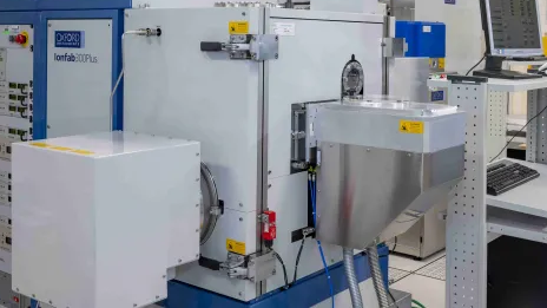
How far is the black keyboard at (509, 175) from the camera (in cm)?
261.1
